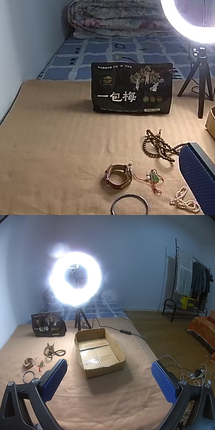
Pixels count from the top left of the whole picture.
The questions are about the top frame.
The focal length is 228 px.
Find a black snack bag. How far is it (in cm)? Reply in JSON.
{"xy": [132, 88], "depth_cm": 64.6}
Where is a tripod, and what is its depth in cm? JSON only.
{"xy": [202, 70], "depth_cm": 60.5}
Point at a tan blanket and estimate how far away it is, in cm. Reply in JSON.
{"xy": [46, 214], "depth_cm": 37.9}
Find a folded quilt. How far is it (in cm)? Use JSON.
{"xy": [116, 11], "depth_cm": 132.8}
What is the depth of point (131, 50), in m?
1.178
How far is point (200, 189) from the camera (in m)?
0.083
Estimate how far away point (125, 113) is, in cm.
66.7
